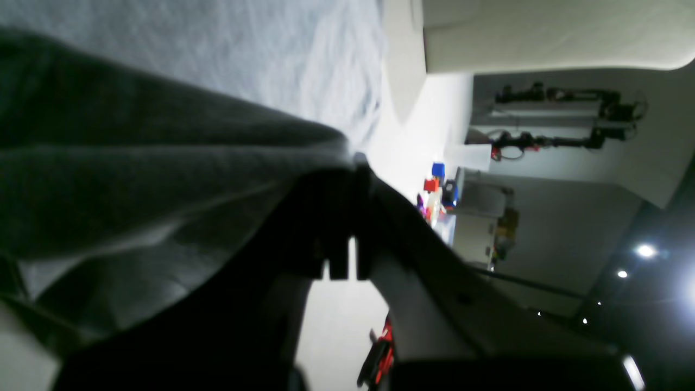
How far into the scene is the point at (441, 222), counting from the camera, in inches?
The camera is 39.0 inches from the point at (441, 222).
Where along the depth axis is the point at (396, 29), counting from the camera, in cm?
45.5 centimetres, roughly.
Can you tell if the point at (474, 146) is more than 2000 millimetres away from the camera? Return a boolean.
false
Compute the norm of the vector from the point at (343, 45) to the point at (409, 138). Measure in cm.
~33.1 centimetres
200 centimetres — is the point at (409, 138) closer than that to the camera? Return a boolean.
true
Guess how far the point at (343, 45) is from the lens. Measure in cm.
I'd estimate 31.9 centimetres.
